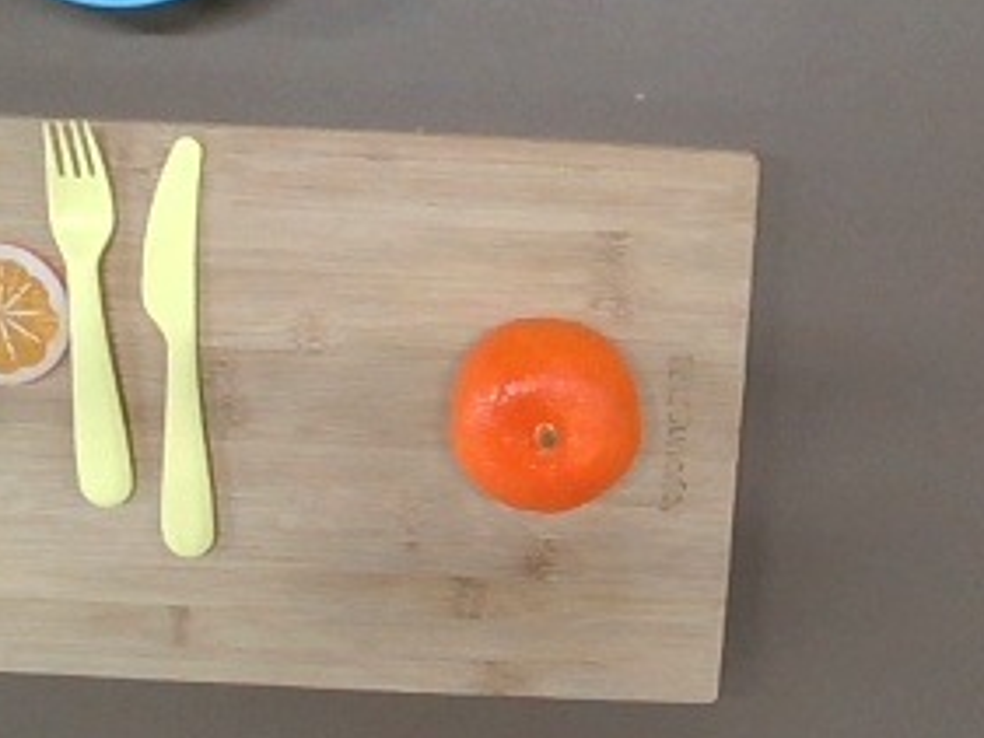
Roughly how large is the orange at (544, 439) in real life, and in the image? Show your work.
True size ~ 7.3 cm
Endpoints: (544, 320), (544, 512)
Size in the image = 512 - 320 = 192 px
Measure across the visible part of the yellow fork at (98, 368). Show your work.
True size ~ 15.6 cm
Endpoints: (71, 124), (113, 503)
Size in the image = sqrt((113 - 71)**2 + (503 - 124)**2) = 381 px
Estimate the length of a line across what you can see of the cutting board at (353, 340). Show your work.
True size ~ 23.7 cm
Endpoints: (335, 688), (364, 133)
Size in the image = sqrt((364 - 335)**2 + (688 - 133)**2) = 556 px
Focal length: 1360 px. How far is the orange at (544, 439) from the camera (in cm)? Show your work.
Distance = focal length * true size / size in the image = 1360 * 7.3 / 192 = 51.7 cm
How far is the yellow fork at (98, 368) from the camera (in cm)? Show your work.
Distance = focal length * true size / size in the image = 1360 * 15.6 / 381 = 55.7 cm
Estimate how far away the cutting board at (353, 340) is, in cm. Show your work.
Distance = focal length * true size / size in the image = 1360 * 23.7 / 556 = 58.0 cm
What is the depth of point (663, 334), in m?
0.554
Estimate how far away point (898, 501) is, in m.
0.583
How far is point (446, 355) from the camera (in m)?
0.555
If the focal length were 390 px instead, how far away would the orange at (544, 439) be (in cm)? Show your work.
Distance = focal length * true size / size in the image = 390 * 7.3 / 192 = 14.8 cm
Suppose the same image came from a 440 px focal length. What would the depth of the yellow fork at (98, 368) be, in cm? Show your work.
Distance = focal length * true size / size in the image = 440 * 15.6 / 381 = 18.0 cm
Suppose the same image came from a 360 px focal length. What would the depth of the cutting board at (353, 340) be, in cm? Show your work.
Distance = focal length * true size / size in the image = 360 * 23.7 / 556 = 15.3 cm
